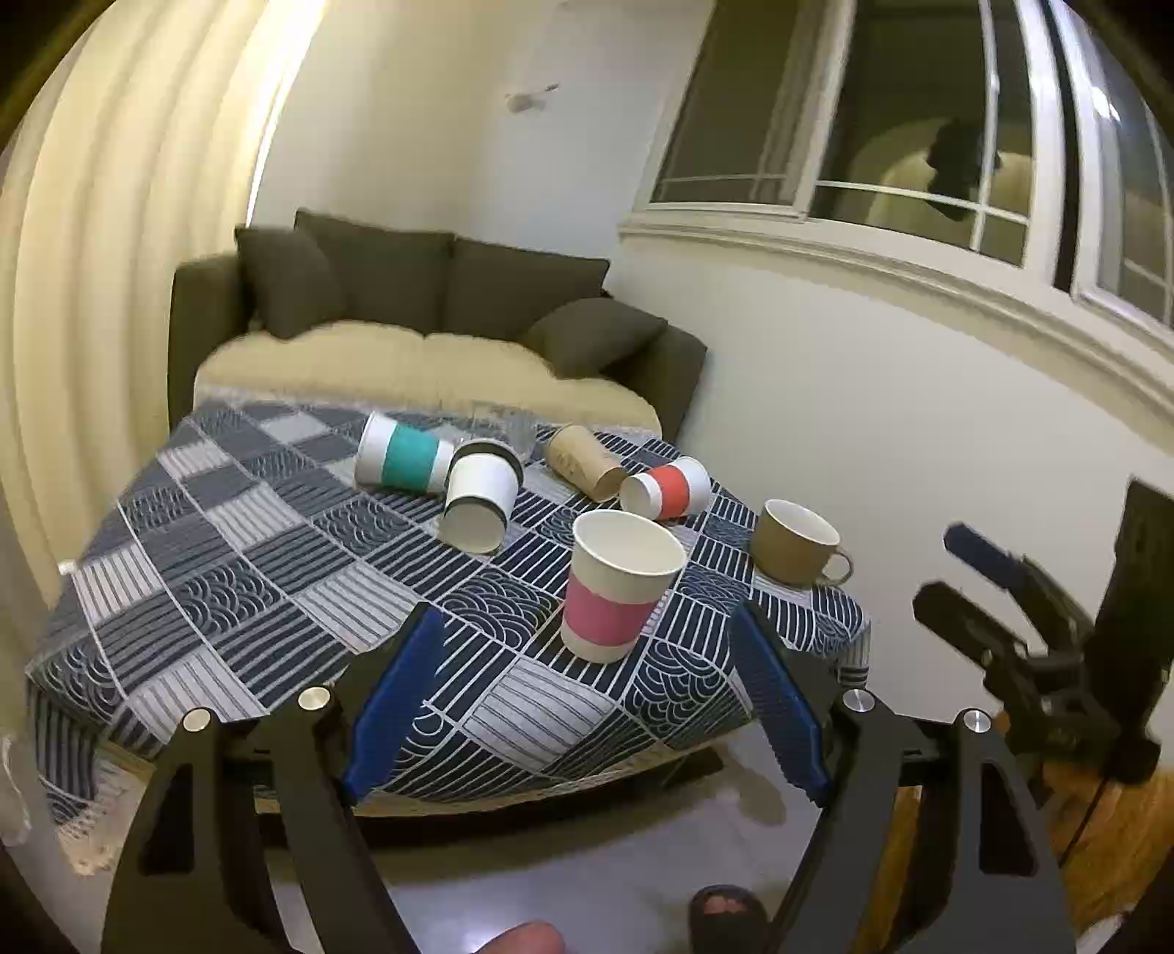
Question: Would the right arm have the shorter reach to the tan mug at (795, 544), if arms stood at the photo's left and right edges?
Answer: Yes

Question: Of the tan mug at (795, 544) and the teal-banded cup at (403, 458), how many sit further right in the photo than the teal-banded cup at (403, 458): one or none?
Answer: One

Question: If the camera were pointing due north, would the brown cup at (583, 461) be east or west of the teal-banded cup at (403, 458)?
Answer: East

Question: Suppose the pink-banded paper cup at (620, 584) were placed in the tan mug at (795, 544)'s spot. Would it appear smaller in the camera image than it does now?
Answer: Yes

